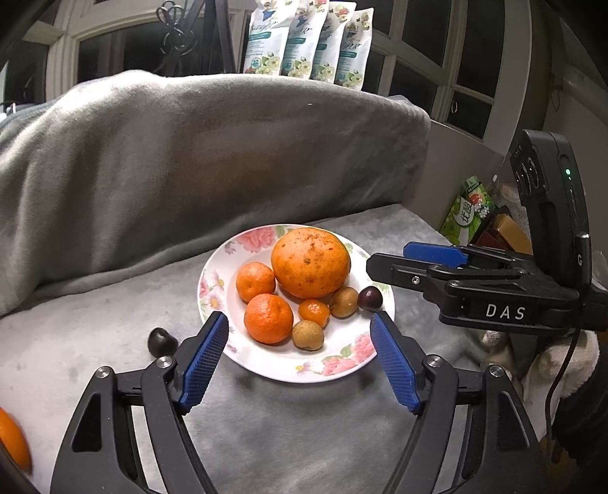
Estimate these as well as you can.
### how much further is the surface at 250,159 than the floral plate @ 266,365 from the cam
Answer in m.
About 0.077 metres.

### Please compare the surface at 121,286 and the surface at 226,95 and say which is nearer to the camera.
The surface at 226,95.

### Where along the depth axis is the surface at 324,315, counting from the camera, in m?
About 0.194 metres.

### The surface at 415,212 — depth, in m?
About 0.532 metres.

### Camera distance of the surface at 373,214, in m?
About 0.373 metres.

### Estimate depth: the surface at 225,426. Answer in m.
About 0.130 metres.

